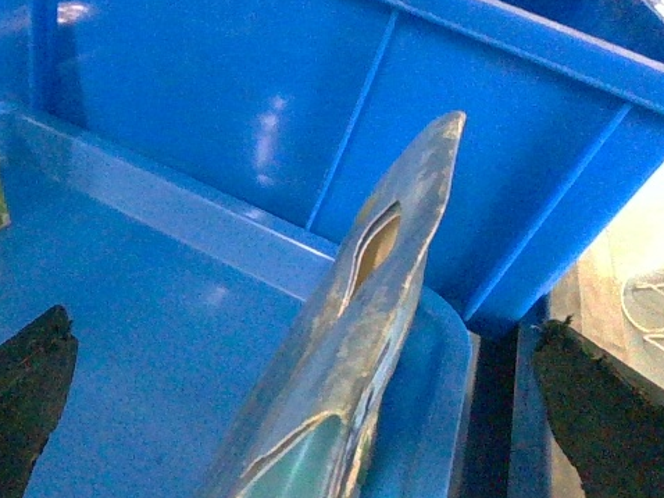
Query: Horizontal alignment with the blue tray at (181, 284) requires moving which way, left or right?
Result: Left.
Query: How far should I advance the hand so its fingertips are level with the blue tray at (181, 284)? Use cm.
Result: Approx. 16.0 cm.
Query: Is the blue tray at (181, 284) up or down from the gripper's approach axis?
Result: Down.
